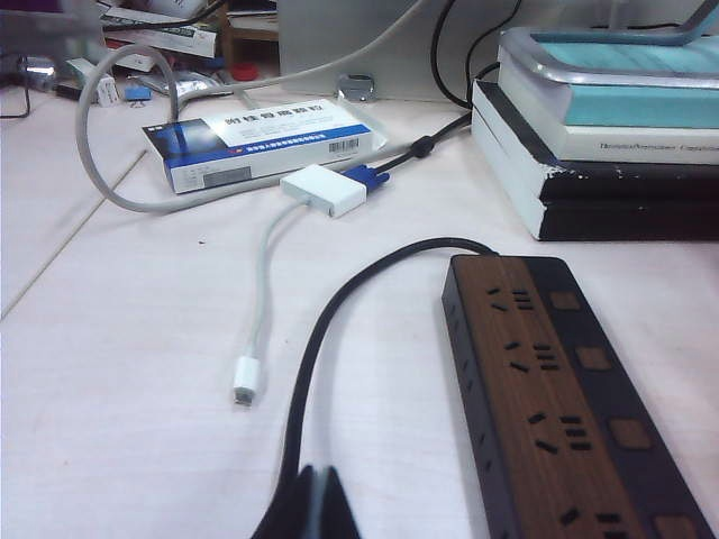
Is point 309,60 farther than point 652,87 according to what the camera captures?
Yes

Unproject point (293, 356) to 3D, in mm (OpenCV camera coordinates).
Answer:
(-42, 47, 282)

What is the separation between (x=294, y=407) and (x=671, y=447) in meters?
0.182

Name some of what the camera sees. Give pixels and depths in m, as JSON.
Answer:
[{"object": "black power strip", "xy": [562, 405], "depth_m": 0.222}]

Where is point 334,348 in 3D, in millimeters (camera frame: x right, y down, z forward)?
(-20, 44, 288)

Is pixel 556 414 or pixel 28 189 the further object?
pixel 28 189

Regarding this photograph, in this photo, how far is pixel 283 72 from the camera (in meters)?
0.609

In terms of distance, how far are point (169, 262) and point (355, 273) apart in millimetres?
126

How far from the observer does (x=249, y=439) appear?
0.784 feet

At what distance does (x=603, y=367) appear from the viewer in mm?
241

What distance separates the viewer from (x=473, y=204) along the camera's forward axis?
426 mm

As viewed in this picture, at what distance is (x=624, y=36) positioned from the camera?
48.5cm

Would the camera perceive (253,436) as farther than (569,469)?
Yes

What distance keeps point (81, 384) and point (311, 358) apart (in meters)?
0.117

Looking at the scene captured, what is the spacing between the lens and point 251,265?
34.7 cm

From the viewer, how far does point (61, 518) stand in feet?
0.679

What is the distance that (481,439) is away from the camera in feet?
0.741

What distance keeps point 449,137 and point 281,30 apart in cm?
23.0
